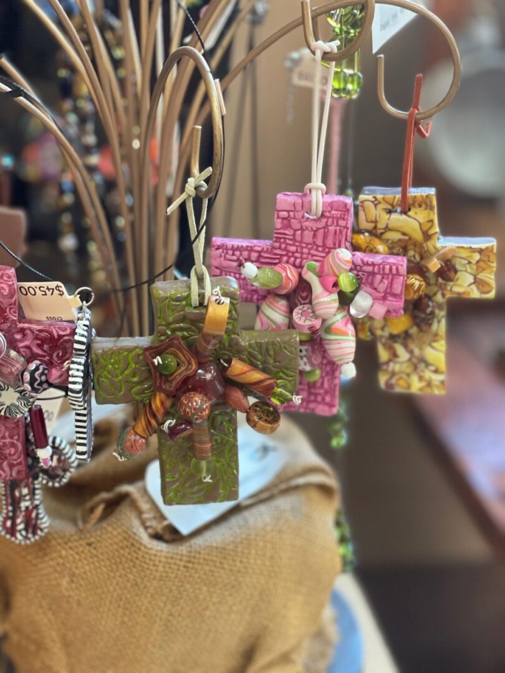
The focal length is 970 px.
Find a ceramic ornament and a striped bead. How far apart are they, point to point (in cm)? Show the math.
Ceramic ornament: pixel (196, 386), depth ≈ 47.4 cm
Striped bead: pixel (339, 337), depth ≈ 49.9 cm
Gap across the image ≈ 7.6 cm
Depth gap = 49.9 - 47.4 = 2.5 cm
Total distance = √(gap across the image² + depth gap²) = √(7.6² + 2.5²) = 8.0 cm
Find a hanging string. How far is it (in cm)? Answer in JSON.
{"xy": [320, 150], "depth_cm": 49.2}
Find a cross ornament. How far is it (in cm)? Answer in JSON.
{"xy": [138, 384], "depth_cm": 48.2}
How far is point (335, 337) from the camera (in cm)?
50.0
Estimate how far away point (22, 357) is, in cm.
47.4
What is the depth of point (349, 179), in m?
0.618
